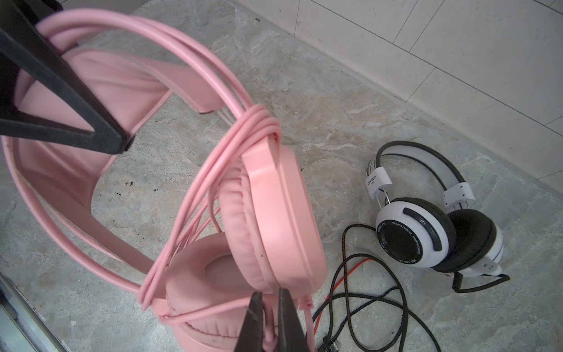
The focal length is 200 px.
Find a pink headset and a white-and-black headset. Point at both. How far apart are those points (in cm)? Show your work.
Pink headset: at (192, 307), depth ≈ 11.6 cm
White-and-black headset: at (452, 242), depth ≈ 26.3 cm
Difference in the image plane ≈ 28.8 cm
Depth difference = 26.3 − 11.6 = 14.7 cm
Distance = √(difference in the image plane² + depth difference²) = √(28.8² + 14.7²) = 32.3 cm
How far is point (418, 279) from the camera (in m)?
0.334
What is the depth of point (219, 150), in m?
0.094
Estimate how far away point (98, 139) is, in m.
0.121
